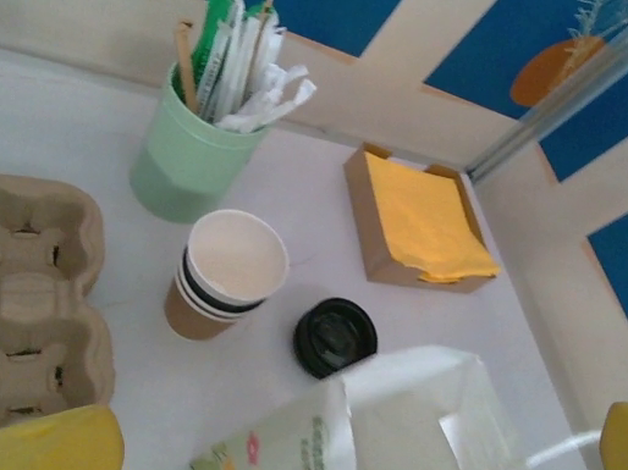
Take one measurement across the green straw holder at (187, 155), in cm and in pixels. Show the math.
True size ≈ 9.4 cm
Edge pixels: (148, 128), (231, 182)
Apparent size = √((231 − 148)² + (182 − 128)²) = 99 px
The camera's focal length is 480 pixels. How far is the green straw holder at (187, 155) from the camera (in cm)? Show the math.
Depth = focal length × true size ÷ apparent size = 480 × 9.4 ÷ 99 = 45.6 cm
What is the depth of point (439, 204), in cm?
77.6
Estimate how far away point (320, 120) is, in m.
0.784
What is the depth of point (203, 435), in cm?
44.4
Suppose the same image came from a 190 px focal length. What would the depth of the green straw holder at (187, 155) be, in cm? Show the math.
Depth = focal length × true size ÷ apparent size = 190 × 9.4 ÷ 99 = 18.0 cm
